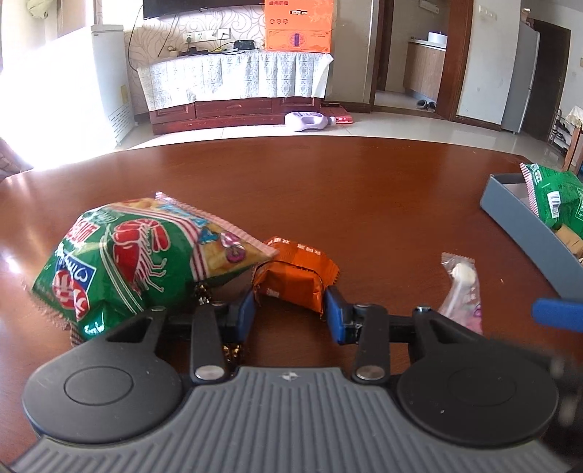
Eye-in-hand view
Tell me how much more distant the spot at (195, 13) is than the spot at (268, 172). Answer in a sentence. My estimate is 111.8 cm.
What's the range from the camera to the spot at (375, 191)? Answer in a sentence. I'd estimate 27.1 cm.
how far away is the spot at (429, 344) from the spot at (488, 228)
Answer in a sentence. They're about 22.8 cm apart.
What distance is the spot at (237, 170) from the camera at? Answer in a sentence. I'd say 29.7 cm.
Can you tell how far the spot at (436, 184) is from the camera? Tell me briefly. About 29.0 cm.
distance camera the spot at (429, 344)
Answer in a sentence. It's 7.2 cm away.
